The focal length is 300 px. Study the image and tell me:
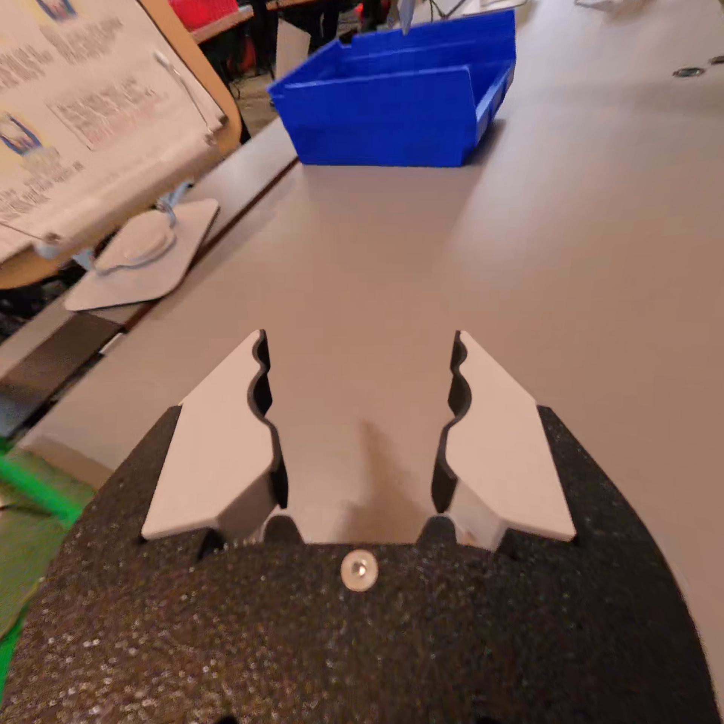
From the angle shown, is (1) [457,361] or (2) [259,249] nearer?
(1) [457,361]

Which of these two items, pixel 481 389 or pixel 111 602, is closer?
pixel 111 602

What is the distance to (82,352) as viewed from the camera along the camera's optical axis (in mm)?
343

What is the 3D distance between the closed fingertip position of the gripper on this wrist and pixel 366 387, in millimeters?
100

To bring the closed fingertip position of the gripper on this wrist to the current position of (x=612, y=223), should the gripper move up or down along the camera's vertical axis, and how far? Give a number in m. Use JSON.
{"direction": "up", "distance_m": 0.118}

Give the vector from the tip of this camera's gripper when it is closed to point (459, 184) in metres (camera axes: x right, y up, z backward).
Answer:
(0.123, 0.209, -0.228)

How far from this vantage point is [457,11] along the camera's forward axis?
925 millimetres

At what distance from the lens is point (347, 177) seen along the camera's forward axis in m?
0.45

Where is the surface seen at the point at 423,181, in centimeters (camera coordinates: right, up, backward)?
(8.1, 23.9, -40.1)

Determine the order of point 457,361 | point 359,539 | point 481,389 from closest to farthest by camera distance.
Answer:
point 481,389
point 457,361
point 359,539

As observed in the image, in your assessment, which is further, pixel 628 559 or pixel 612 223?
pixel 612 223

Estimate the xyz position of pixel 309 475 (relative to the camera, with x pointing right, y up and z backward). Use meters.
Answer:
(-0.037, -0.080, -0.215)

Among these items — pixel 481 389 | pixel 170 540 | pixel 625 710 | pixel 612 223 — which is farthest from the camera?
pixel 612 223

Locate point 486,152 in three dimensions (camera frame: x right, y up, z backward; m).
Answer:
(0.167, 0.282, -0.409)

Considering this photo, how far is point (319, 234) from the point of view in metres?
0.38

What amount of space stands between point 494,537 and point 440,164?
46.6 cm

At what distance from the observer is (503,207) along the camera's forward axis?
0.34 m

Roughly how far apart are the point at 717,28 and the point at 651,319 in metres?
0.66

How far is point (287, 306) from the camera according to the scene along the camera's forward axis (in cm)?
31.8

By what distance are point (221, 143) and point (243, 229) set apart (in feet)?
0.32

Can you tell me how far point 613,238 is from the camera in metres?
0.28

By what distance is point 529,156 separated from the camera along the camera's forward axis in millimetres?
385

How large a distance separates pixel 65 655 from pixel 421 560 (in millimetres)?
54

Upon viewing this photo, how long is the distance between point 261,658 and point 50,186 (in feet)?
1.32

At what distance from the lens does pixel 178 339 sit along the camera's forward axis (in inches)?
12.73

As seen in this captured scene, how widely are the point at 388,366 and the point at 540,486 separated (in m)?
0.19

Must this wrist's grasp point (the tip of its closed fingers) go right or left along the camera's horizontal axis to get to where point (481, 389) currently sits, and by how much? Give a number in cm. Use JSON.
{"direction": "right", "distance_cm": 3.8}
